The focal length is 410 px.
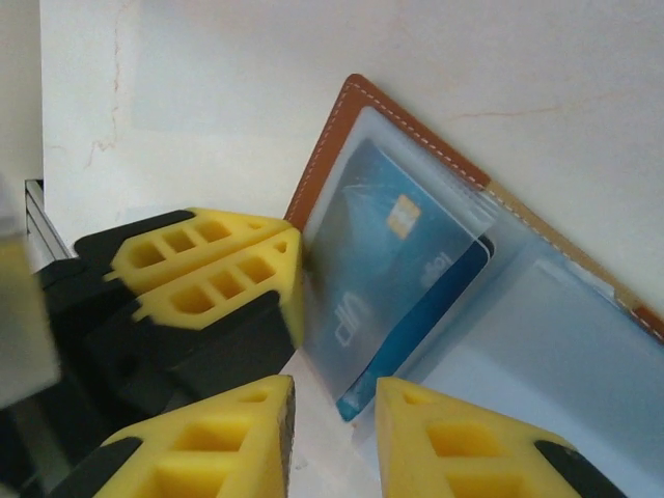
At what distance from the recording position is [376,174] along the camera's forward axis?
0.403 ft

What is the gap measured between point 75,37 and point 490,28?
1.174ft

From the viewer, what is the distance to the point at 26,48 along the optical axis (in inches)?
17.38

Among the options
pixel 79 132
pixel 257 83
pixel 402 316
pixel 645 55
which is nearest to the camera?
pixel 645 55

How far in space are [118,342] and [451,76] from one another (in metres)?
0.115

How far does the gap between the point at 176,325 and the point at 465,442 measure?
7.5cm

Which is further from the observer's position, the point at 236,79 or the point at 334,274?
the point at 236,79

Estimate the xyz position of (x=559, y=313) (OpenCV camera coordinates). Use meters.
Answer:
(0.058, 0.016, 0.103)

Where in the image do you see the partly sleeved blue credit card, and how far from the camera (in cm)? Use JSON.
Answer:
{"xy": [389, 281], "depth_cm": 12.3}

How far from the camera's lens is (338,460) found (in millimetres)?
170

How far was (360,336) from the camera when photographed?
13.4 cm

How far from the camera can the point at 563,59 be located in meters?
0.096

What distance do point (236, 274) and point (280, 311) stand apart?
18 millimetres

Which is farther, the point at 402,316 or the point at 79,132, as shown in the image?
the point at 79,132

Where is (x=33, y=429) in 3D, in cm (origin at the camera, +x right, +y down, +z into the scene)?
(-6.5, 3.9, 8.8)

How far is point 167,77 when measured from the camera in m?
0.232

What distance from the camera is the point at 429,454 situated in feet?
0.198

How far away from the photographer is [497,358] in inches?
4.51
